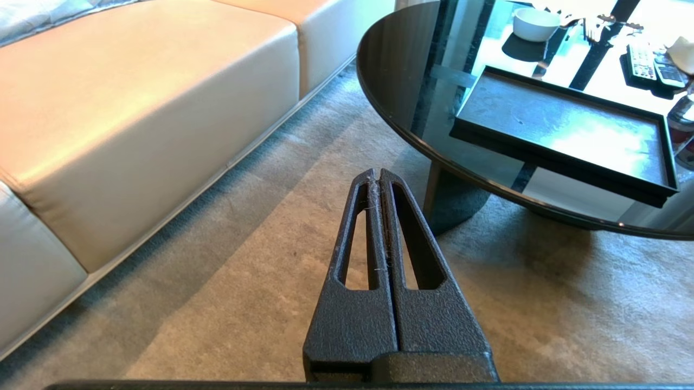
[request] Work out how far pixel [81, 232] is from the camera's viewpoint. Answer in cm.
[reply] Looks like 65.0 centimetres.
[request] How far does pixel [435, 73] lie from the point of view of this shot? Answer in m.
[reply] 0.781 metres or so.
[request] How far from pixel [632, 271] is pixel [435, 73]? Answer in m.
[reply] Roughly 0.796 metres.
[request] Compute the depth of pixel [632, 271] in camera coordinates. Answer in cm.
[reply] It's about 98.7 centimetres away.
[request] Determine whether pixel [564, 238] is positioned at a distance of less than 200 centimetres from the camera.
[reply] yes
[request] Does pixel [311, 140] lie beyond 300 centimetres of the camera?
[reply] no
